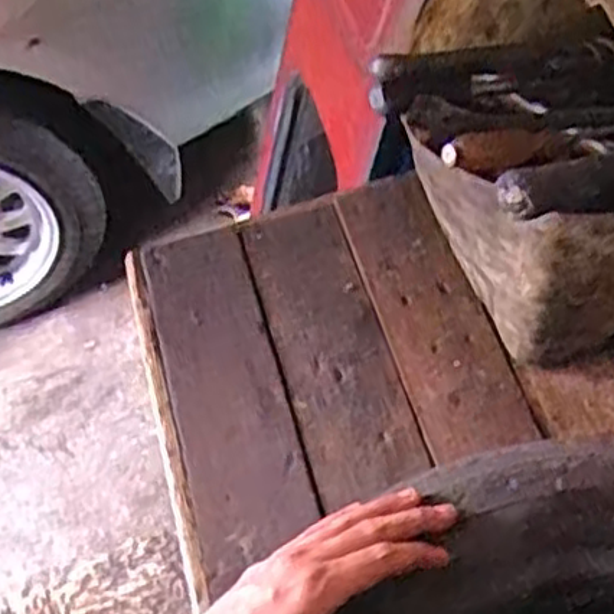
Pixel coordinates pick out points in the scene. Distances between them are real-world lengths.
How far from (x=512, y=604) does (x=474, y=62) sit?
41.9 cm

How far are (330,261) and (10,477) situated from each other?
3.162ft

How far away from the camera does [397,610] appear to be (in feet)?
1.672

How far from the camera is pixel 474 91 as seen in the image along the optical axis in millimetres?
724

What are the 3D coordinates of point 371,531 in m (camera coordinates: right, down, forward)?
(0.035, 0.124, 0.503)

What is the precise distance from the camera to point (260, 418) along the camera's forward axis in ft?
2.539

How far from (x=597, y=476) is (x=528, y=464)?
0.135 ft

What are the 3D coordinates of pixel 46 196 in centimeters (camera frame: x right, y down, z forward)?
(-42.9, -18.2, 156.4)

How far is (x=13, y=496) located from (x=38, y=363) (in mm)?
236

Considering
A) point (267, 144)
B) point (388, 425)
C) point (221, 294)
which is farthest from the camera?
point (267, 144)

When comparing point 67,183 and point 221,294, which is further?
point 67,183

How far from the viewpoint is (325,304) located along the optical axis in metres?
0.842

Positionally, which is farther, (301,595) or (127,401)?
(127,401)

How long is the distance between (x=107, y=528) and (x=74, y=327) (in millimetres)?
389

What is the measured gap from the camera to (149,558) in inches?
53.93

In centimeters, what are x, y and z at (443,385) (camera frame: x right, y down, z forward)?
(11.7, 6.7, 77.6)

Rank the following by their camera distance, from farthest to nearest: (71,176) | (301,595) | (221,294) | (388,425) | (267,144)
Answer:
(71,176) → (267,144) → (221,294) → (388,425) → (301,595)

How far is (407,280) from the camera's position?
842mm

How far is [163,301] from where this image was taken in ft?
2.790

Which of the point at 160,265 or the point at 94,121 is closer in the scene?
the point at 160,265

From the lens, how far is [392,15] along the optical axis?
0.940 metres

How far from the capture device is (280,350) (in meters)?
0.811

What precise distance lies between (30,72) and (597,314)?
0.986m
